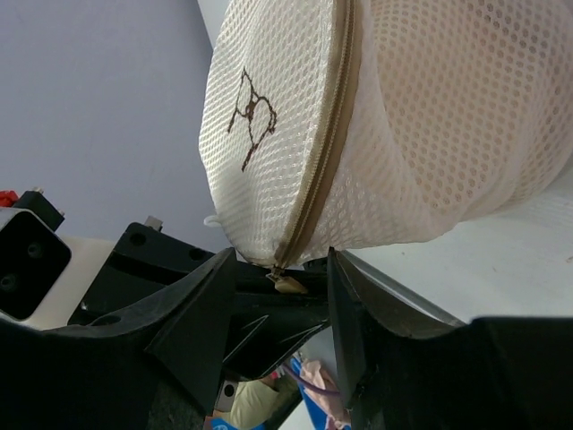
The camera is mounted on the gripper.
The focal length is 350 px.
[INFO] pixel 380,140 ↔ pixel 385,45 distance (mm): 43
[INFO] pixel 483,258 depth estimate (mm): 269
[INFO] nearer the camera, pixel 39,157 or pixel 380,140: pixel 380,140
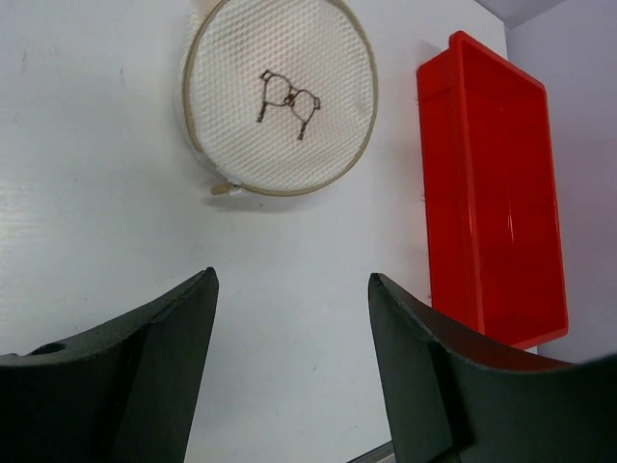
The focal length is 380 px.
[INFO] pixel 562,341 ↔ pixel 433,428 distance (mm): 834
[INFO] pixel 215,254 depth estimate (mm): 340
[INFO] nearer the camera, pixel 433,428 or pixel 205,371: pixel 433,428
